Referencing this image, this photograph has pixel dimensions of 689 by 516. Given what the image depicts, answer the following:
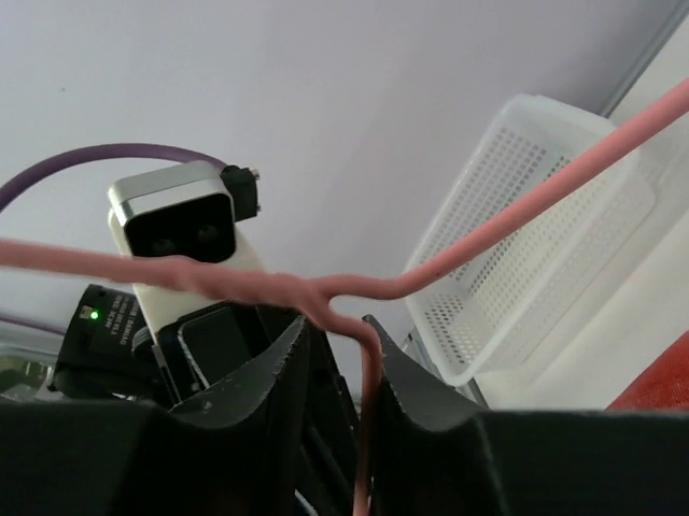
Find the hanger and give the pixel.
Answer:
(484, 242)

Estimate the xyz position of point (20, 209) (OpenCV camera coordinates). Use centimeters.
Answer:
(-44.7, -7.3, 57.5)

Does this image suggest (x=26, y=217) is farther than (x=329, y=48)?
Yes

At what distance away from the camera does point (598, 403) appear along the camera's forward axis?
46.0 centimetres

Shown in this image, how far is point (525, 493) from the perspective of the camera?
0.098 feet

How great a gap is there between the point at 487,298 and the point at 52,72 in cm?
66.0

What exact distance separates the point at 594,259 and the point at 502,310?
0.597 ft

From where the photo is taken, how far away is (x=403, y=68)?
0.55 metres

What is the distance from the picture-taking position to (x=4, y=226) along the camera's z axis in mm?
586

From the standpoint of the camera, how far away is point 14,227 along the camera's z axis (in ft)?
1.93

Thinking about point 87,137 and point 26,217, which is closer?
point 87,137

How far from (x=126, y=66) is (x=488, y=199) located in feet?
1.74

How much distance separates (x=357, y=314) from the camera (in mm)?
791

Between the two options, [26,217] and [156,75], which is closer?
[156,75]

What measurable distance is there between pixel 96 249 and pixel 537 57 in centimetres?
69.2

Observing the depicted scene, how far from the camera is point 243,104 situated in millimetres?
547

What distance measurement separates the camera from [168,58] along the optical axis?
1.646 ft

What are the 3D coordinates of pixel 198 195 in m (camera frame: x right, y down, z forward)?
(-0.055, -0.025, 0.159)
